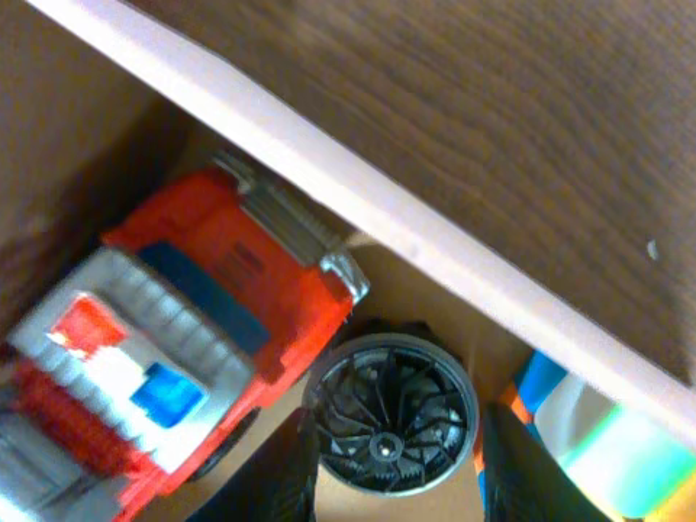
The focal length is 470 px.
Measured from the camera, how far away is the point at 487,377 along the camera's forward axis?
0.155 meters

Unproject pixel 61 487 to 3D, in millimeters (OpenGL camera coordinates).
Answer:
(-52, -41, -89)

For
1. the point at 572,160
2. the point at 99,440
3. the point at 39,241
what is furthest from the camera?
the point at 572,160

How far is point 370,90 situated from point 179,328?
3.62 inches

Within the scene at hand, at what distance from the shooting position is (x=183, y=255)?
106mm

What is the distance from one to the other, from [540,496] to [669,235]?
11.8 centimetres

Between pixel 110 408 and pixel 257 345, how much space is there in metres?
0.029

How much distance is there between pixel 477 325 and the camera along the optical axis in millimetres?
152

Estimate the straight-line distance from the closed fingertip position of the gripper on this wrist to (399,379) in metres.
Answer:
0.039

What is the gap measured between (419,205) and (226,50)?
0.076 meters

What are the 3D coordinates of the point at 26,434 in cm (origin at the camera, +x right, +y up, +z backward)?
(-5.9, -3.2, -9.1)

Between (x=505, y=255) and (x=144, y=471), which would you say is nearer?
(x=144, y=471)

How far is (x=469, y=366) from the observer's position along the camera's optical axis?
0.155 m

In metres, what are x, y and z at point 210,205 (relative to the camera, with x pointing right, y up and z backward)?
(-0.032, 0.013, -0.114)

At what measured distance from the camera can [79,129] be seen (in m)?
0.104

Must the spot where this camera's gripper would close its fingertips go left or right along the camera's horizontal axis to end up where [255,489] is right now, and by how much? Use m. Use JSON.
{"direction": "left", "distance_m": 0.020}

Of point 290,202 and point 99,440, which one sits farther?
point 290,202

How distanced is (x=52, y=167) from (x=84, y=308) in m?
0.035

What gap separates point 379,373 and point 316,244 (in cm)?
4.2

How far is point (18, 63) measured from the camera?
0.275 ft

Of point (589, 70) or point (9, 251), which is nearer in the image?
point (9, 251)

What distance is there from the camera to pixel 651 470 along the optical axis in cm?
10.3

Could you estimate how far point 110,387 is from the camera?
0.090 m

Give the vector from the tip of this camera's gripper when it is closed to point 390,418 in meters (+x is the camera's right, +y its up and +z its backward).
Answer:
(0.005, -0.010, -0.039)

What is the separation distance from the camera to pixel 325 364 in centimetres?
13.6

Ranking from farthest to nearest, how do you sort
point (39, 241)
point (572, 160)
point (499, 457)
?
point (572, 160) → point (39, 241) → point (499, 457)

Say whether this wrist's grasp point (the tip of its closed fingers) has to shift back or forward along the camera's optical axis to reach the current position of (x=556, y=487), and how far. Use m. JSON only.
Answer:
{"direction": "back", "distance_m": 0.033}
